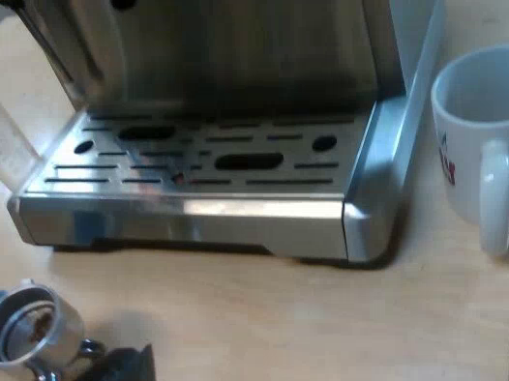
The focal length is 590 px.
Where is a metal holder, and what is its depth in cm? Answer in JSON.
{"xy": [29, 329], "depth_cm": 39.7}
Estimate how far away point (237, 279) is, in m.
0.443
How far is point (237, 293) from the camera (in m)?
0.434
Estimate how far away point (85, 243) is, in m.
0.485
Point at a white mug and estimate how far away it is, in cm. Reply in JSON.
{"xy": [504, 135], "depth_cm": 34.4}
